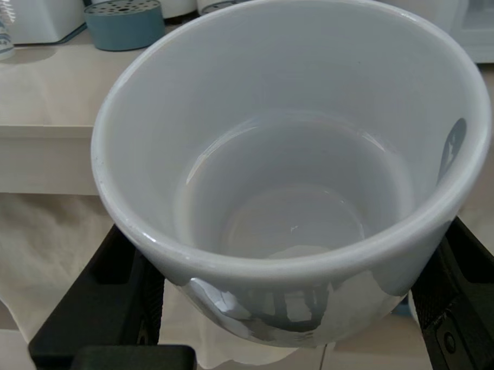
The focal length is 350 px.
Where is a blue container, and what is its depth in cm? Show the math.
Position in the image: (124, 22)
Opposite edges: (89, 30), (162, 17)
Size in the image = sqrt((162 - 89)**2 + (30 - 17)**2) = 74 px
Real size ~ 11.1 cm
Depth = focal length * real size / size in the image = 350 * 11.1 / 74 = 52.5 cm
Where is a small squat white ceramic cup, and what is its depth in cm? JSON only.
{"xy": [291, 134], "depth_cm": 12.6}
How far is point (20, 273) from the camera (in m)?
0.720
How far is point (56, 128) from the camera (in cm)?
37.1
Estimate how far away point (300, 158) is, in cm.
13.0
